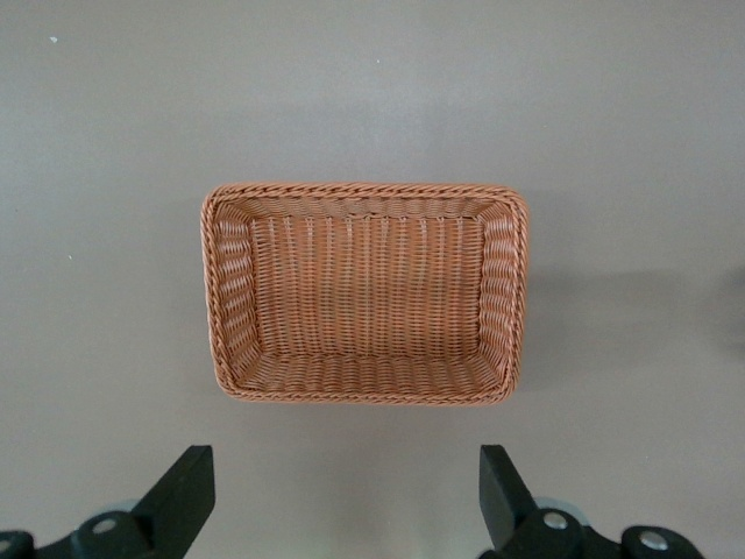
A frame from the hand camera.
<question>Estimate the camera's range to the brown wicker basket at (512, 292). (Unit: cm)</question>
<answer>Roughly 48.4cm.</answer>
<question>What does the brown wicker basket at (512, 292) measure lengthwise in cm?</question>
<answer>Roughly 34.3cm.</answer>
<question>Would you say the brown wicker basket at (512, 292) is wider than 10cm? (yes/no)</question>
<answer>Yes.</answer>
